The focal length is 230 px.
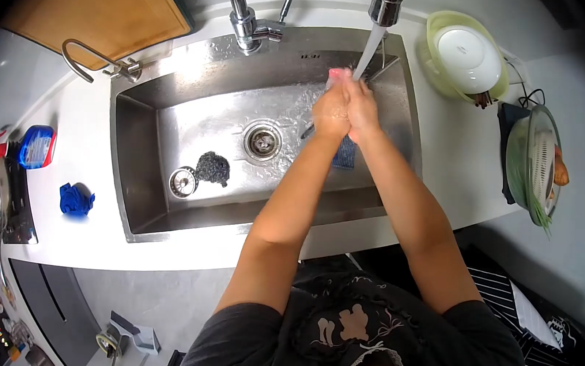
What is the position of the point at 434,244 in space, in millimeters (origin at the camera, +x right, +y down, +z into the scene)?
(191, 79, 249)

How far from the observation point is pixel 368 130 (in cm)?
32.6

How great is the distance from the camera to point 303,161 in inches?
12.95

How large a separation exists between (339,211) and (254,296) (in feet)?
1.426

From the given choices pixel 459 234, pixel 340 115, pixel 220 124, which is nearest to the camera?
pixel 340 115

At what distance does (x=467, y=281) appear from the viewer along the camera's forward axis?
202 millimetres

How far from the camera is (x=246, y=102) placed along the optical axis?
2.080ft

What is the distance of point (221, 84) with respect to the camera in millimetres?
564

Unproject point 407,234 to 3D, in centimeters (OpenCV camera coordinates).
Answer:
(16.6, 7.2, 28.8)

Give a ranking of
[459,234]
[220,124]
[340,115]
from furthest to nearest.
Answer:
[459,234] → [220,124] → [340,115]

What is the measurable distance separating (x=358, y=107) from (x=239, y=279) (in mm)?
291

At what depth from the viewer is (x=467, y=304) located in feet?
0.565

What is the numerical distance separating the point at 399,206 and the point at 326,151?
0.137m

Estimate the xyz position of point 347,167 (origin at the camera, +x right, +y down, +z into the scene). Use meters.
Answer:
(0.170, -0.050, 0.677)

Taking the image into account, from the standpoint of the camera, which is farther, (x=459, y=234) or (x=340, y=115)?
(x=459, y=234)

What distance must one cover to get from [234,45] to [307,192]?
36.4cm

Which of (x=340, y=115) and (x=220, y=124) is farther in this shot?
(x=220, y=124)

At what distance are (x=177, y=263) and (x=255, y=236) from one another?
1.169 feet

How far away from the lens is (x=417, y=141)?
467mm

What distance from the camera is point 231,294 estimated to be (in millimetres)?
222

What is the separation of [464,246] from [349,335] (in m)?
0.863

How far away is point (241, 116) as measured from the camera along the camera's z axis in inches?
25.17
